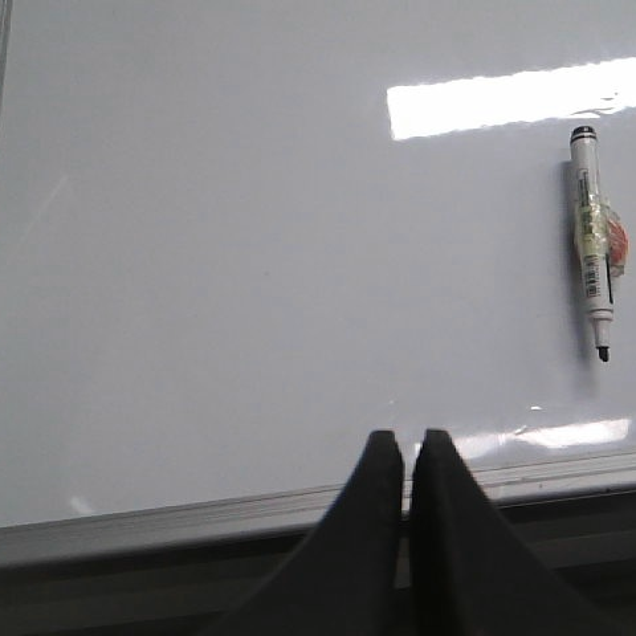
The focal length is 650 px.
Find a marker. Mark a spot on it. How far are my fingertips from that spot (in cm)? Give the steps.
Where the fingertips would meet: pixel (407, 477), depth ≈ 11.6 cm
Marker: pixel (595, 245), depth ≈ 35.2 cm
Forward = object depth - fingertip depth = 35.2 - 11.6 = 23.6 cm
Right of the fingertips ≈ 10.0 cm
Down from the fingertips ≈ -5.8 cm
Straight-line distance = √(forward² + right² + down²) = √(23.6² + 10.0² + (-5.8)²) = 26.3 cm
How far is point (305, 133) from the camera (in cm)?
40.0
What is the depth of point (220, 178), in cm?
38.9
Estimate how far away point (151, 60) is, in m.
0.414
